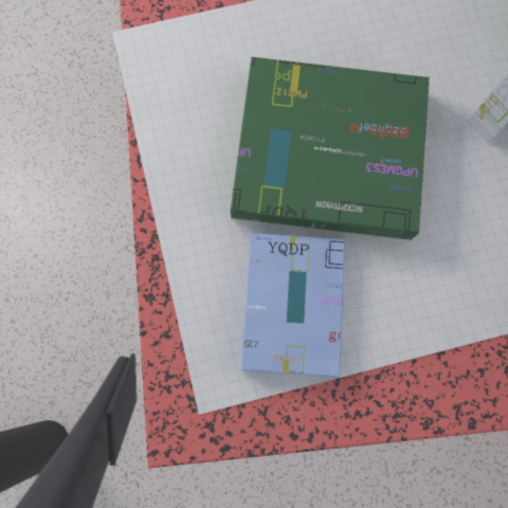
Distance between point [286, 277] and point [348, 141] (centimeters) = 11
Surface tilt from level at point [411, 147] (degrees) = 0
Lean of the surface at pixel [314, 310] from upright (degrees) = 90
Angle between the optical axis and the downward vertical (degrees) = 12
